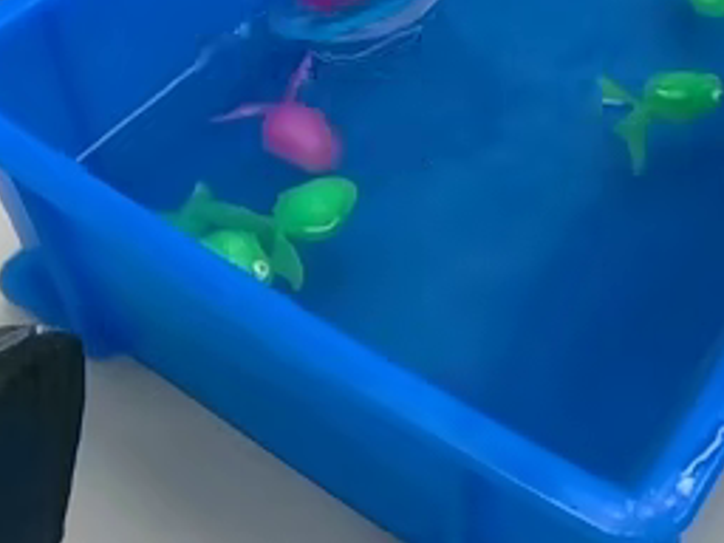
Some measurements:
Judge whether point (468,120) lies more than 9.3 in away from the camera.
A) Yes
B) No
A) Yes

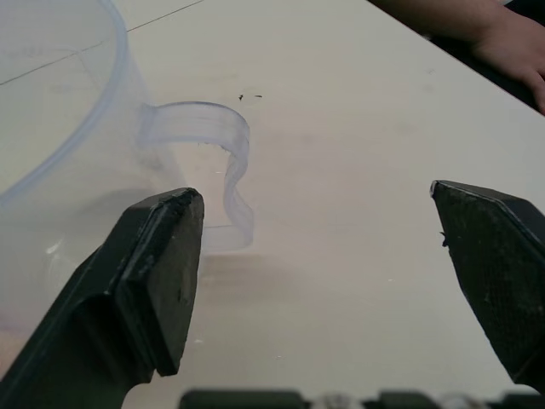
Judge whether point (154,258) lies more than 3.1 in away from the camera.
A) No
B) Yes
A) No

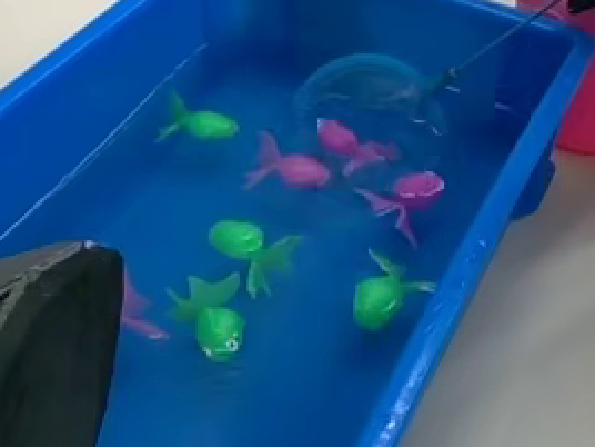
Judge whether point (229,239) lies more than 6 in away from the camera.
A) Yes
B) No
A) Yes

